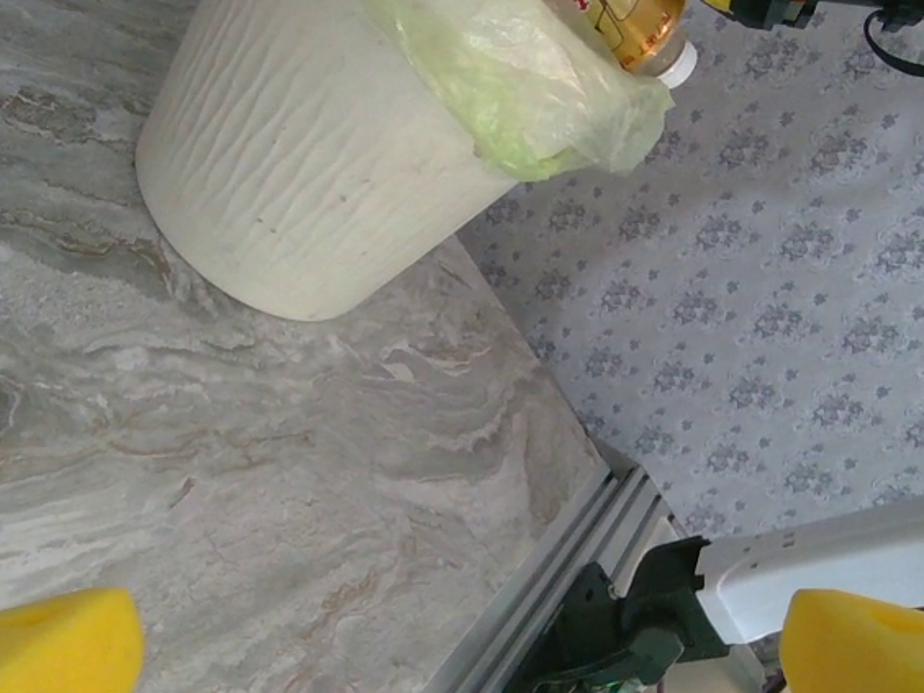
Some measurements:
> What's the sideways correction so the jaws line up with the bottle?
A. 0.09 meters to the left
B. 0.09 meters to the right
B.
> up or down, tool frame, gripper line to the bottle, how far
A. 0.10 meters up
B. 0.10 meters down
A.
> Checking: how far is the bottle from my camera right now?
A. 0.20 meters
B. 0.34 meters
B.
